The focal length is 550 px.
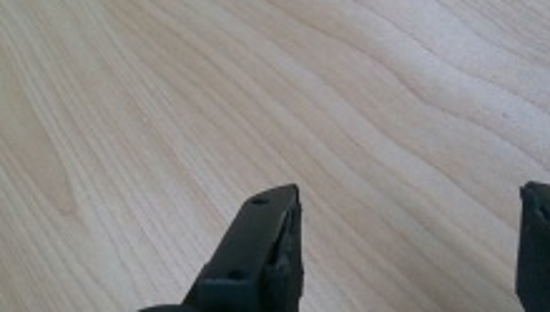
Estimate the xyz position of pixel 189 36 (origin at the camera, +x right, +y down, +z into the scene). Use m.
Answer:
(-0.029, -0.042, 0.205)

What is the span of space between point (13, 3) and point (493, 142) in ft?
0.662

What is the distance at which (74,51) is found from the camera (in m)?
0.223

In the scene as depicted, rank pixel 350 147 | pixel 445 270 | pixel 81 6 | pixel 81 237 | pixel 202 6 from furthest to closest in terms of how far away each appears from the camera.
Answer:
pixel 81 6, pixel 202 6, pixel 81 237, pixel 350 147, pixel 445 270

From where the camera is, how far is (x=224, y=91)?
0.623 ft

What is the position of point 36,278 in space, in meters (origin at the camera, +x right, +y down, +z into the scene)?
(-0.076, 0.040, 0.189)

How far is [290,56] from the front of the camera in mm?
186

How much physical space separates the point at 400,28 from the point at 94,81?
113 millimetres

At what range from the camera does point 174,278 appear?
0.558ft

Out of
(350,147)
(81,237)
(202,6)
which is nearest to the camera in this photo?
(350,147)

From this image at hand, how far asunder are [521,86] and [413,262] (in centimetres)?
6.1

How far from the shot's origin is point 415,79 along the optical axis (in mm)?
166

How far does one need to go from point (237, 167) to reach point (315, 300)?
50mm

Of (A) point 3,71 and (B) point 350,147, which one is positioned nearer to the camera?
(B) point 350,147

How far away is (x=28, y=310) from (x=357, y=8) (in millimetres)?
144

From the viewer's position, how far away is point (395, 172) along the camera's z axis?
157 millimetres

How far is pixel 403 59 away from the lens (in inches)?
6.70

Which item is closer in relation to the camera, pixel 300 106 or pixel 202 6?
pixel 300 106

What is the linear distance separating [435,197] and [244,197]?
0.193 feet

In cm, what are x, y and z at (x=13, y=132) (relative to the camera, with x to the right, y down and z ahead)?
(-9.4, -0.8, 21.8)

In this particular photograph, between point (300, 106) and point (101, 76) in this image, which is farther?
point (101, 76)

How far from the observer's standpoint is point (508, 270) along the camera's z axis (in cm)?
13.5

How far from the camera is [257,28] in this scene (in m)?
0.195
